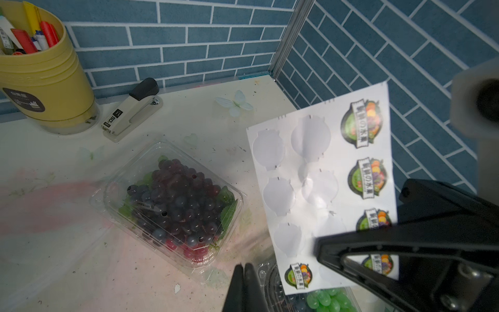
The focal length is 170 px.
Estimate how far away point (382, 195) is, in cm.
10.3
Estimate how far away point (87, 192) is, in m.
0.309
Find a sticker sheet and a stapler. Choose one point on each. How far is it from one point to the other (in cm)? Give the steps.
Sticker sheet: pixel (321, 150), depth: about 10.7 cm
Stapler: pixel (143, 103), depth: about 38.2 cm
Offset in the image plane: about 29.4 cm
Depth offset = 38.2 - 10.7 = 27.5 cm
Total distance = sqrt(offset in the image plane^2 + depth offset^2) = sqrt(29.4^2 + 27.5^2) = 40.3 cm
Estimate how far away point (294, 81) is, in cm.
65.2
